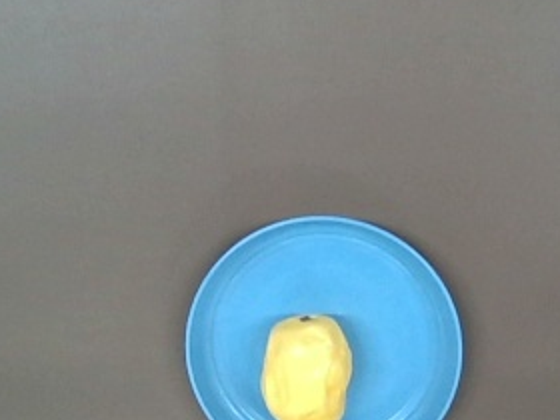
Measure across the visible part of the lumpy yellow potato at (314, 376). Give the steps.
Real size ≈ 6.1 cm
Edge pixels: (263, 376), (351, 376)
Size in the image = 351 − 263 = 88 px
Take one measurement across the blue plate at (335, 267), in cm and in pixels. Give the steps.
Real size ≈ 19.8 cm
Edge pixels: (187, 348), (461, 348)
Size in the image = 461 − 187 = 274 px
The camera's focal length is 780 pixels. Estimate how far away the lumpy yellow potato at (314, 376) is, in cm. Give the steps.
Distance = focal length × real size / size in the image = 780 × 6.1 / 88 = 54.1 cm
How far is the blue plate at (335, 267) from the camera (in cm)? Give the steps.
Distance = focal length × real size / size in the image = 780 × 19.8 / 274 = 56.4 cm
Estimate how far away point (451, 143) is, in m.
0.542
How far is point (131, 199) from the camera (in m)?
0.561
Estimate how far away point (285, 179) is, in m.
0.553
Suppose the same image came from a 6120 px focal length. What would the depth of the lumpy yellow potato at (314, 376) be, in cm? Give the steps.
Distance = focal length × real size / size in the image = 6120 × 6.1 / 88 = 424.2 cm
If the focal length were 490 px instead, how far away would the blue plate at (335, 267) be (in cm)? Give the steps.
Distance = focal length × real size / size in the image = 490 × 19.8 / 274 = 35.4 cm
